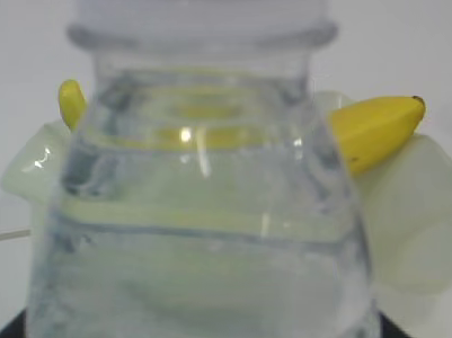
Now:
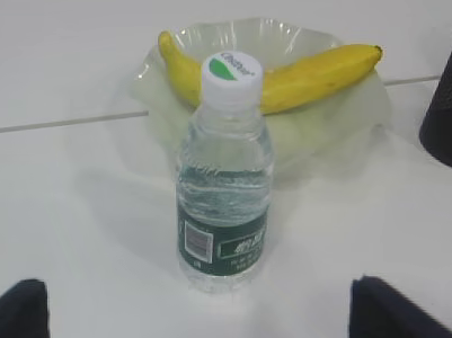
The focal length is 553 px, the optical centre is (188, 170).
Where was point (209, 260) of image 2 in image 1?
out of view
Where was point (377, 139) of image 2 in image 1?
[436, 248]
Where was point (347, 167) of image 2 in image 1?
[406, 298]
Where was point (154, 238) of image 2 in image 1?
out of view
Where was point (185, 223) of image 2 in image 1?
out of view
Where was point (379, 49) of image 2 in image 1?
[420, 100]
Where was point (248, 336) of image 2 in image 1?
out of view
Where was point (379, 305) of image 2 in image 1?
on the gripper
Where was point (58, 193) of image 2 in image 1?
out of view
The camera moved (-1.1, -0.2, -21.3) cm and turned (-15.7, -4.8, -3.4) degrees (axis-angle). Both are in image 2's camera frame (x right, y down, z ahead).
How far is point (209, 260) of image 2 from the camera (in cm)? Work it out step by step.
Same point in image 1: out of view, so can't triangulate
Estimated depth ≈ 35.5 cm
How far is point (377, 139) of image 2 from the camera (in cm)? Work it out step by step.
Same point in image 1: (436, 248)
Lens distortion: small
Corrected for the turn = (436, 248) rotated by (15.7, 4.8, 3.4) degrees = (492, 112)
Disparity in x = 492 - 377 = 115 px
Pixels from centre = 492 - 188 = 304 px
Depth = (focal length · move right - pixels from centre · move ahead) / disparity = (553 · (-1.1) - 304 · (-21.3)) / 115 = (-608.3 - (-6475.2)) / 115 = 5866.9 / 115 = 51.0 cm
